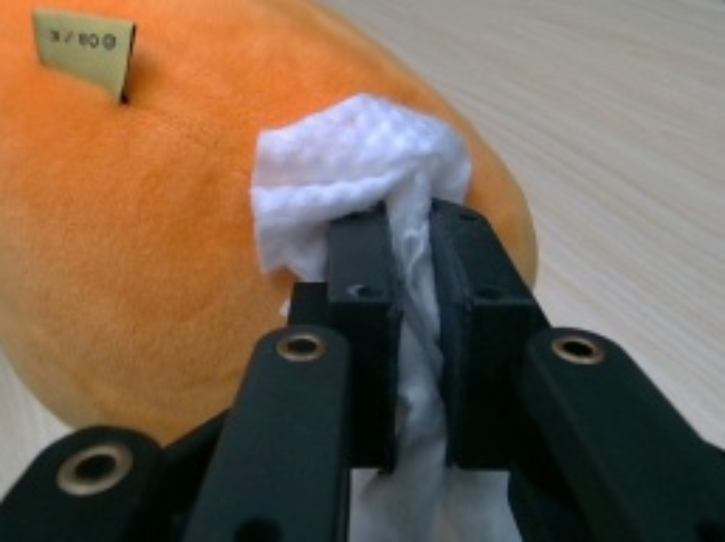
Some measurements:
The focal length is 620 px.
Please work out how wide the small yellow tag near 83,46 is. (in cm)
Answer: 1.0 centimetres
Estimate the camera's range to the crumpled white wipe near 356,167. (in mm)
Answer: 98 millimetres
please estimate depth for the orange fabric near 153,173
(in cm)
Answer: 9.6 centimetres
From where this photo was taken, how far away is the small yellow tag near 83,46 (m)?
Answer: 0.094 metres
